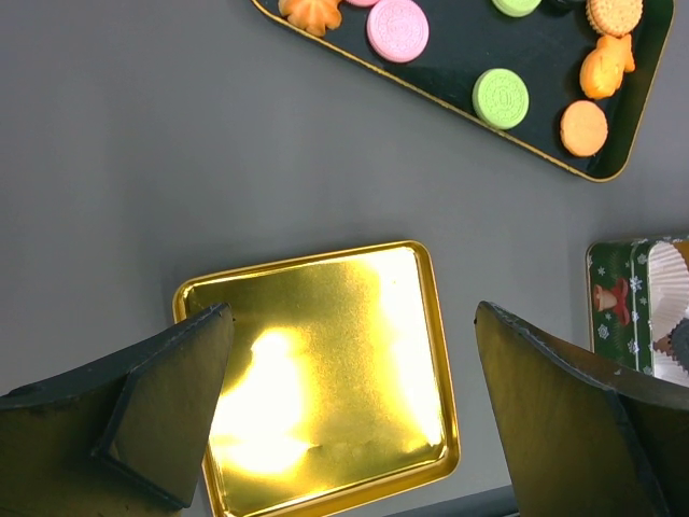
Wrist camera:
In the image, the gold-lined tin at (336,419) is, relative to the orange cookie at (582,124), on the left.
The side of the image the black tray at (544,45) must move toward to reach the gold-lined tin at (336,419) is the left.
